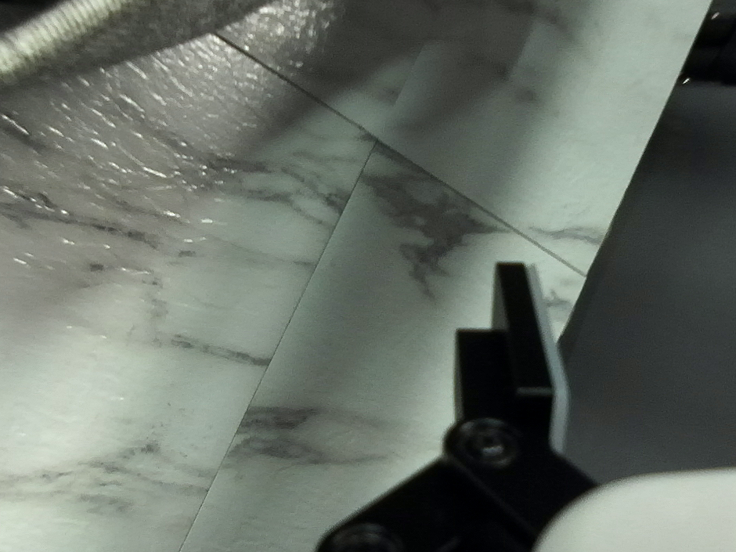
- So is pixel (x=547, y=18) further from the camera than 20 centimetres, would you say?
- yes
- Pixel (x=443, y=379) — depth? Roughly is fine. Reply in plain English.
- In this image, the depth of pixel (x=443, y=379) is roughly 40 centimetres.
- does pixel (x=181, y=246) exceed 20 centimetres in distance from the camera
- yes
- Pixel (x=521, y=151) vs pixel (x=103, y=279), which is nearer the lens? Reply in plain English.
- Comparing pixel (x=521, y=151) and pixel (x=103, y=279), the smaller distance from the camera belongs to pixel (x=103, y=279).
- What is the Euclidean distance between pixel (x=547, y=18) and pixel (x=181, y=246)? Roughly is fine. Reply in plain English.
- In the real scene, pixel (x=547, y=18) and pixel (x=181, y=246) are separated by 21 centimetres, point to point.
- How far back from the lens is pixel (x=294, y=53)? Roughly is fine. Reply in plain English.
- Relative to the camera, pixel (x=294, y=53) sits at a depth of 33 centimetres.
